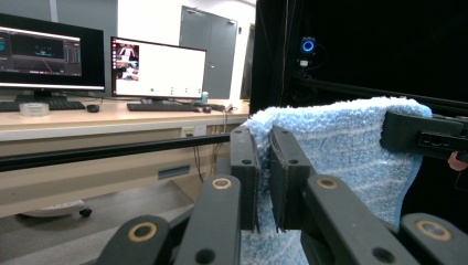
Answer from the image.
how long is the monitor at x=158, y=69 2.0 feet
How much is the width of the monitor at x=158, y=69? 1.2 feet
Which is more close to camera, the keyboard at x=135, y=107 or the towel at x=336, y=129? The towel
